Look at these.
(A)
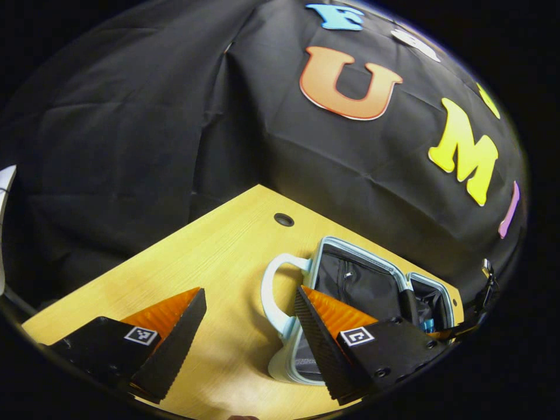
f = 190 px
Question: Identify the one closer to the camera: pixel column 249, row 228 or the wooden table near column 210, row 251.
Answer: wooden table near column 210, row 251

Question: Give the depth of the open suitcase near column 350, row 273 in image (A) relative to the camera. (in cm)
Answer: 30.1

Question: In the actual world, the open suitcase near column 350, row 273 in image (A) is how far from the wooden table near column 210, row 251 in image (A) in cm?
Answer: 24.3

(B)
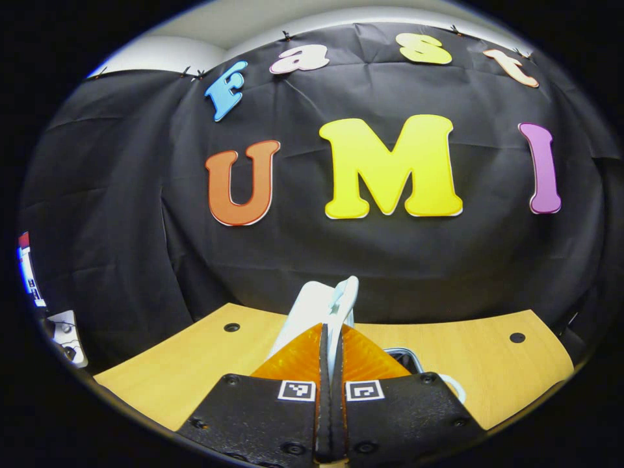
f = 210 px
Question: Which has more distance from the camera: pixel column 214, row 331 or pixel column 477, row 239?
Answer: pixel column 214, row 331

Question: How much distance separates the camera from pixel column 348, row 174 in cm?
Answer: 47.4

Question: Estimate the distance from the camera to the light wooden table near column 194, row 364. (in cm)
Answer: 35.3

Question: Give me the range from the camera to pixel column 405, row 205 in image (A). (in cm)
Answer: 47.8

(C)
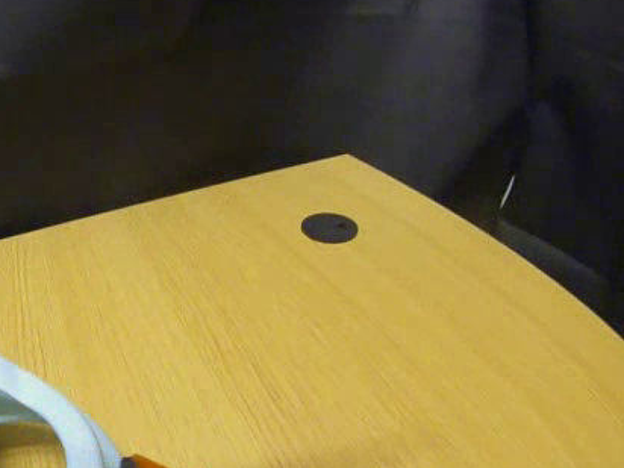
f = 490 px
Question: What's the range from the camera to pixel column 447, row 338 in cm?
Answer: 34.7

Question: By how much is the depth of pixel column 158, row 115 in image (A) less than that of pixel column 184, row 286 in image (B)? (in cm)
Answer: 35.1

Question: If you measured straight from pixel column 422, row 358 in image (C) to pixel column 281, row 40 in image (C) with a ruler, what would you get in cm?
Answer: 35.7

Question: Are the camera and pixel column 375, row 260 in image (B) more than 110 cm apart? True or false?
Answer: false

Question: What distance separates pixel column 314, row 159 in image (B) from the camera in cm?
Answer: 50.7

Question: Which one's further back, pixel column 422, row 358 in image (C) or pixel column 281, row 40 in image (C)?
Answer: pixel column 281, row 40 in image (C)

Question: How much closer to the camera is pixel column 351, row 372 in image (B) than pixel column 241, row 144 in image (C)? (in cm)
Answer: 43.2

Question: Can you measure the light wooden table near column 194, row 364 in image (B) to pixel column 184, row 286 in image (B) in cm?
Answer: 49.1

